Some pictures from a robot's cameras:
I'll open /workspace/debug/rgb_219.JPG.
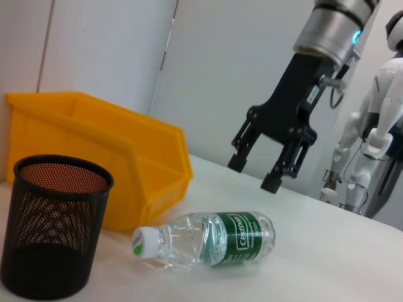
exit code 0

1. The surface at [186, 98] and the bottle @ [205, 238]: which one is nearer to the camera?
The bottle @ [205, 238], by the look of it.
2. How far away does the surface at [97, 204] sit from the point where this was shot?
Close to 32.6 cm.
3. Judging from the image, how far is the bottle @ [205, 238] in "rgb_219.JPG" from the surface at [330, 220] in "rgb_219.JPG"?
Close to 38.7 cm.
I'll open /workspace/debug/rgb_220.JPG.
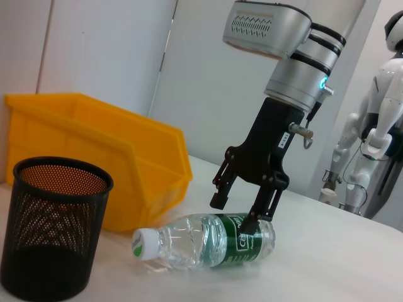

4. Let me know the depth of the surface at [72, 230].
Close to 32.1 cm.
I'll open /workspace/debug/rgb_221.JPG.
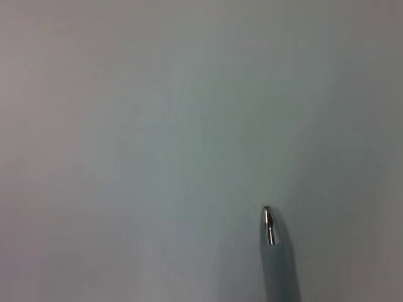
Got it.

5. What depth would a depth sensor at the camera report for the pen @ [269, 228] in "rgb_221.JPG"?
It's 18.4 cm away.
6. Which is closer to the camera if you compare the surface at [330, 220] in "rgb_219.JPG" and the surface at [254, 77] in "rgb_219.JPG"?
The surface at [330, 220] in "rgb_219.JPG" is closer.
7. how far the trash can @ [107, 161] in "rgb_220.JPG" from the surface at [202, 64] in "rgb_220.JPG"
Close to 48.7 cm.
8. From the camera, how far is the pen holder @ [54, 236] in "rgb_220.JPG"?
It's roughly 31.8 cm from the lens.
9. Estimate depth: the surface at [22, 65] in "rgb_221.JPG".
18.7 cm from the camera.
